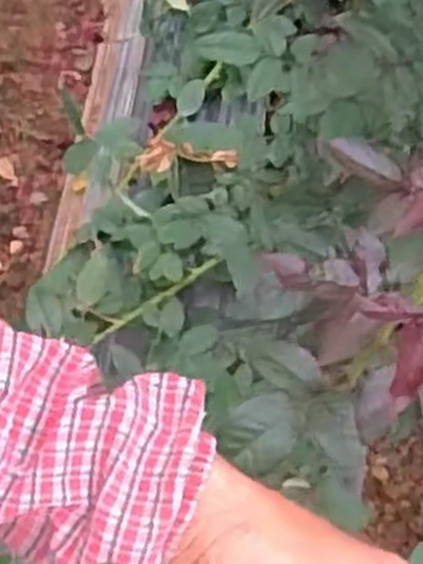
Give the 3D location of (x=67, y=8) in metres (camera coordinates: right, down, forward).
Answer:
(-0.236, -0.446, 1.422)

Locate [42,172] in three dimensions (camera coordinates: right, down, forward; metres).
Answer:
(-0.263, -0.171, 1.373)

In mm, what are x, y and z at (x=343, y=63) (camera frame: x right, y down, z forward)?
(77, -127, 512)

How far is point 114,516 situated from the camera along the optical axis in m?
0.352

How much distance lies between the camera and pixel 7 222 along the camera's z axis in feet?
4.397

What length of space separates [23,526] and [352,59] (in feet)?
1.018

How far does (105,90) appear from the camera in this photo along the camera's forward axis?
4.509 feet

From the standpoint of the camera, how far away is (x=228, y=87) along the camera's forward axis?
1.045m

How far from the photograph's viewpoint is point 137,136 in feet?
3.690

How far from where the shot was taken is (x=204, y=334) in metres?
0.939

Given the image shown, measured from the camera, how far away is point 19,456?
35.9 cm

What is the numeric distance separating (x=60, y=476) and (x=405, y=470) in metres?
0.643

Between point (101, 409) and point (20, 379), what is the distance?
3.6cm

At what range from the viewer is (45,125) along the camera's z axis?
4.530ft

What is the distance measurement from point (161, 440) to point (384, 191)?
19.1 centimetres

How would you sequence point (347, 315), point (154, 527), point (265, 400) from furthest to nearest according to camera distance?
point (265, 400) → point (347, 315) → point (154, 527)

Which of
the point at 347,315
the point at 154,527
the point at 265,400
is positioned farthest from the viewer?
the point at 265,400

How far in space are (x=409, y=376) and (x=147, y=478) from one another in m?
0.113

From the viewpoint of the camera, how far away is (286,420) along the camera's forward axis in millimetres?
470

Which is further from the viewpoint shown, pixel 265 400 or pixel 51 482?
pixel 265 400

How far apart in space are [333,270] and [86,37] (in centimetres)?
110.9
